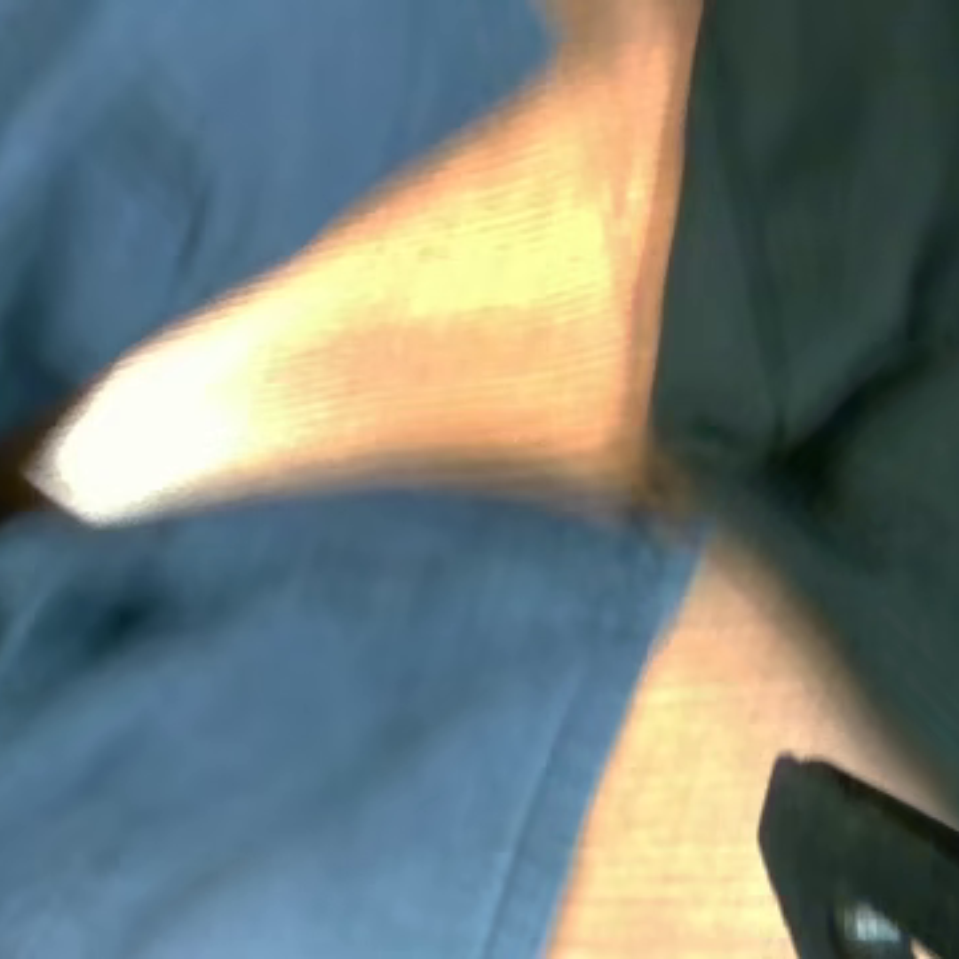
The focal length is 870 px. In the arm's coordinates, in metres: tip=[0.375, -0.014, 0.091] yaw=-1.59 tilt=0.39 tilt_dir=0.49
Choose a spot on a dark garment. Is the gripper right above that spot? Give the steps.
Dark garment: at (259, 709)
Where the gripper would land: (459, 589)
Offset right in the image ≈ -0.048 m
Offset up in the image ≈ -0.034 m
Image right, in the arm's axes = (cos(yaw), sin(yaw)) = (cos(-1.59), sin(-1.59)) = (-0.019, -1.000)
Image up, in the arm's axes = (-sin(yaw), cos(yaw)) = (1.000, -0.019)
Move = offset right · image right + offset up · image up = -0.048 · (-0.019, -1.000) + (-0.034) · (1.000, -0.019) = (-0.033, 0.049) m
New position = tip + move = (0.375, -0.014) + (-0.033, 0.049) = (0.342, 0.035) m
Length of the move = √((-0.033)² + 0.049²) = 0.059 m
Lined up (within 0.02 m)? 0.059 ≥ 0.02, so no
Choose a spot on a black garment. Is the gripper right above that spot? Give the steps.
Black garment: at (941, 395)
Where the gripper would land: (459, 589)
Offset right in the image ≈ 0.090 m
Offset up in the image ≈ 0.044 m
Image right, in the arm's axes = (cos(yaw), sin(yaw)) = (cos(-1.59), sin(-1.59)) = (-0.019, -1.000)
Image up, in the arm's axes = (-sin(yaw), cos(yaw)) = (1.000, -0.019)
Move = offset right · image right + offset up · image up = 0.090 · (-0.019, -1.000) + 0.044 · (1.000, -0.019) = (0.042, -0.091) m
New position = tip + move = (0.375, -0.014) + (0.042, -0.091) = (0.417, -0.105) m
Length of the move = √(0.042² + (-0.091)²) = 0.100 m
Lined up (within 0.02 m)? 0.100 ≥ 0.02, so no
